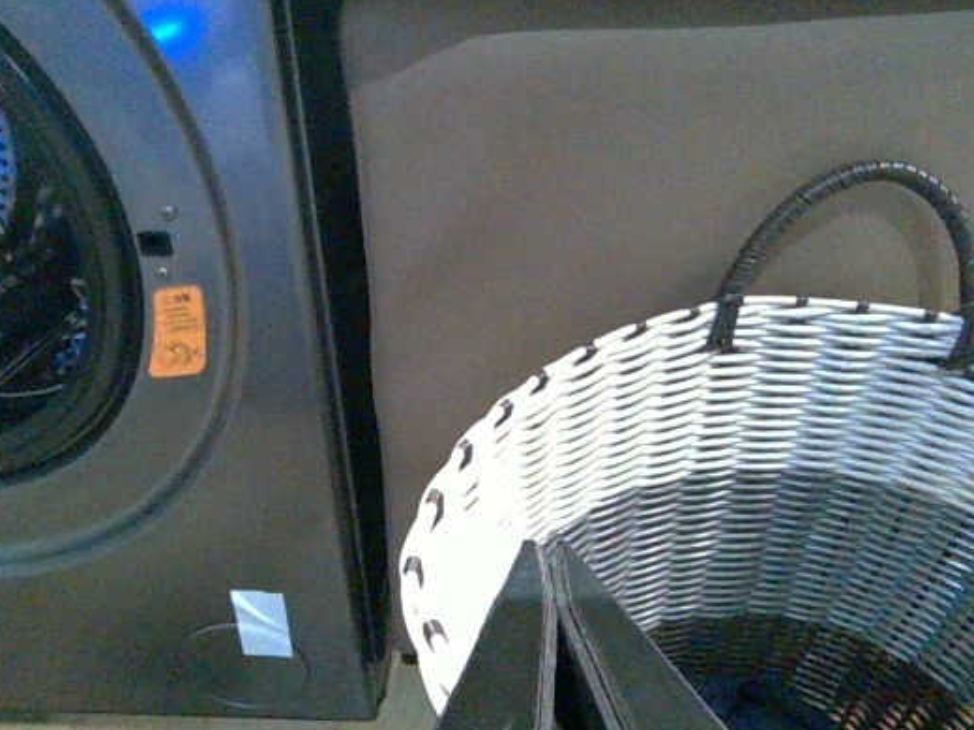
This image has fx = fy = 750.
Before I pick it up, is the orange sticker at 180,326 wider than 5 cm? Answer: no
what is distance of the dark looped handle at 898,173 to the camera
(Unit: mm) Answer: 377 mm
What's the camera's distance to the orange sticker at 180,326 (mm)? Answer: 452 mm
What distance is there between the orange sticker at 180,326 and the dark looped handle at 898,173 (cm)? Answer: 40.7 cm
